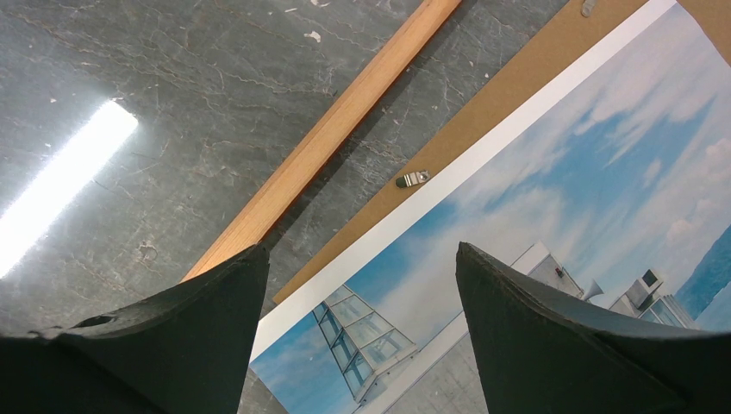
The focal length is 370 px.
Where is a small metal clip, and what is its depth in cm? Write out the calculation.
Location: (415, 178)
Opposite edges: (395, 183), (430, 174)
Size in pixels = √((430 - 395)² + (183 - 174)²) = 36 px
Physical size ≈ 2.4 cm
Depth = focal length · physical size / size in pixels = 370 · 2.4 / 36 = 24.7 cm
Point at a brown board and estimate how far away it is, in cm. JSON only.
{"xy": [571, 32], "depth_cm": 26.5}
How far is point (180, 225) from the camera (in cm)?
21.3
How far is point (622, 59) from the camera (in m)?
0.268
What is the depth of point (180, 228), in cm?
21.2
